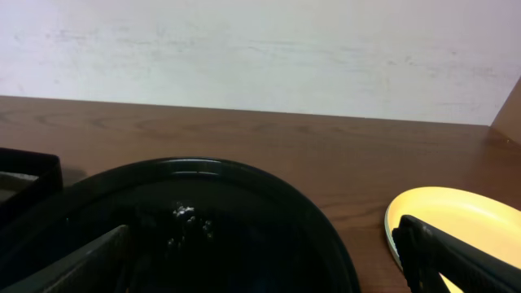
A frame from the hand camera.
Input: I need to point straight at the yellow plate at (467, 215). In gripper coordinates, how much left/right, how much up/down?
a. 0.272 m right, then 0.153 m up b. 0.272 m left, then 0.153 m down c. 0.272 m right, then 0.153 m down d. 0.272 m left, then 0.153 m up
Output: c
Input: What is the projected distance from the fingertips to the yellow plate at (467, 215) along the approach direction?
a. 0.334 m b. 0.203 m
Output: b
